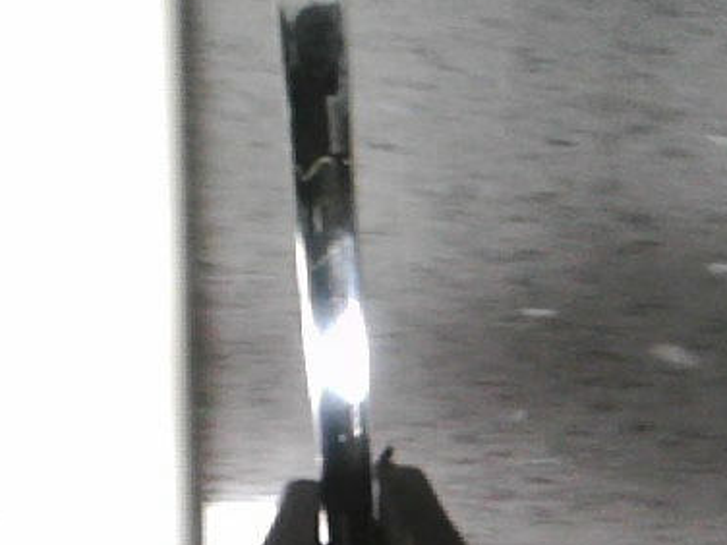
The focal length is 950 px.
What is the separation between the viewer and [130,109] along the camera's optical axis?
22.4cm

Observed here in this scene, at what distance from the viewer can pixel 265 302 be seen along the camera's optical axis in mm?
221

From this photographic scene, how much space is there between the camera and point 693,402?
0.21m

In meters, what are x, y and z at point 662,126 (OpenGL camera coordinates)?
(0.066, 0.032, -0.213)

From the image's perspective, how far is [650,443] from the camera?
0.21m

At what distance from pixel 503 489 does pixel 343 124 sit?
0.469 ft

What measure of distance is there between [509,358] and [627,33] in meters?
0.08

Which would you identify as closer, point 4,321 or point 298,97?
point 298,97

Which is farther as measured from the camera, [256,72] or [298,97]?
[256,72]

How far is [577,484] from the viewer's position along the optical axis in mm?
213

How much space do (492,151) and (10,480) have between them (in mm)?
137

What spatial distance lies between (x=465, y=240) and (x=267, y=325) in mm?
50

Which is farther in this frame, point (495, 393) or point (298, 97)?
point (495, 393)

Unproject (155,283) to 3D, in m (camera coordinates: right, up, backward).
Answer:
(-0.048, -0.002, -0.219)

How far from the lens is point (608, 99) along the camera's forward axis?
0.21m

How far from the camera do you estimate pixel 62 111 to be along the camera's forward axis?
0.741ft

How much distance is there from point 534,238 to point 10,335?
0.411 ft

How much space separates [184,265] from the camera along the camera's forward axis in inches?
8.80

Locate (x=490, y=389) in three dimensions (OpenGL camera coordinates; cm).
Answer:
(2.9, -2.6, -21.5)

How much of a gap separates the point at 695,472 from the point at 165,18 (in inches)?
6.06

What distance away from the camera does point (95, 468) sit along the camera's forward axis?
0.22 meters
